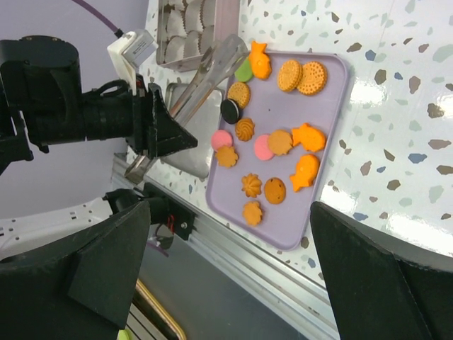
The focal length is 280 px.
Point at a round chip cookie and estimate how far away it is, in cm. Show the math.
Pixel: (313, 81)
Endpoints: (308, 95), (318, 62)
Size in pixels = √((318 − 308)² + (95 − 62)²) = 34 px
Physical size ≈ 4.7 cm
Depth = focal length × physical size / size in pixels = 280 × 4.7 / 34 = 38.7 cm
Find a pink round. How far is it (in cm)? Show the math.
Pixel: (263, 152)
Endpoints: (259, 136), (266, 160)
Size in pixels = √((266 − 259)² + (160 − 136)²) = 25 px
Physical size ≈ 4.3 cm
Depth = focal length × physical size / size in pixels = 280 × 4.3 / 25 = 48.2 cm
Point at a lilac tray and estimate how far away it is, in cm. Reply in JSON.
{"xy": [274, 109], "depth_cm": 46.0}
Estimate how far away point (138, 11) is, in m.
0.743
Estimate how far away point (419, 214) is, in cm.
33.3
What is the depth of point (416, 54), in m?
0.329
